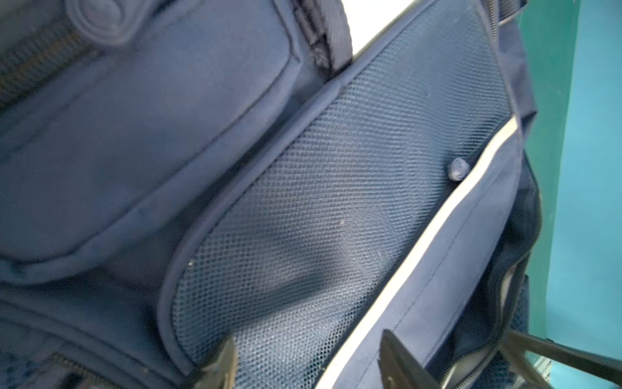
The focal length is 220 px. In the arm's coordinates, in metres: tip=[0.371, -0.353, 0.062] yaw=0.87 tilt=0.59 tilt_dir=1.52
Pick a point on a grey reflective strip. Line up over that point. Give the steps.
Grey reflective strip: pixel (389, 289)
Where the gripper would land: (307, 323)
Offset right in the picture ≈ 0.047 m
Offset up in the picture ≈ 0.005 m
Picture right, in the arm's axes = (cos(yaw), sin(yaw)) = (cos(0.87), sin(0.87)) = (0.645, 0.764)
Picture up, in the arm's axes = (-sin(yaw), cos(yaw)) = (-0.764, 0.645)
Move = offset right × picture right + offset up × picture up = 0.047 × (0.645, 0.764) + 0.005 × (-0.764, 0.645) = (0.026, 0.039) m
New position = tip + move = (0.371, -0.353) + (0.026, 0.039) = (0.397, -0.314) m
Length of the move = √(0.026² + 0.039²) = 0.047 m
Already lined up (within 0.02 m)? 0.047 ≥ 0.02, so no
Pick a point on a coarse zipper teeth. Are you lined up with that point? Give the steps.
Coarse zipper teeth: pixel (74, 366)
Where the gripper would land: (307, 323)
Offset right in the picture ≈ -0.075 m
Offset up in the picture ≈ 0.009 m (as if seen from straight overhead; perspective puts the point's pixel below the landing spot)
Picture right, in the arm's axes = (cos(yaw), sin(yaw)) = (cos(0.87), sin(0.87)) = (0.645, 0.764)
Picture up, in the arm's axes = (-sin(yaw), cos(yaw)) = (-0.764, 0.645)
Move = offset right × picture right + offset up × picture up = -0.075 × (0.645, 0.764) + 0.009 × (-0.764, 0.645) = (-0.055, -0.051) m
New position = tip + move = (0.371, -0.353) + (-0.055, -0.051) = (0.316, -0.404) m
Length of the move = √((-0.055)² + (-0.051)²) = 0.075 m
Lined up (within 0.02 m)? 0.075 ≥ 0.02, so no
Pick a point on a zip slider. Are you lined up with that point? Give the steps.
Zip slider: pixel (109, 22)
Where the gripper would land: (307, 323)
Offset right in the picture ≈ -0.057 m
Offset up in the picture ≈ 0.097 m
Picture right, in the arm's axes = (cos(yaw), sin(yaw)) = (cos(0.87), sin(0.87)) = (0.645, 0.764)
Picture up, in the arm's axes = (-sin(yaw), cos(yaw)) = (-0.764, 0.645)
Move = offset right × picture right + offset up × picture up = -0.057 × (0.645, 0.764) + 0.097 × (-0.764, 0.645) = (-0.111, 0.019) m
New position = tip + move = (0.371, -0.353) + (-0.111, 0.019) = (0.260, -0.334) m
Length of the move = √((-0.111)² + 0.019²) = 0.113 m
Lined up (within 0.02 m)? 0.113 ≥ 0.02, so no
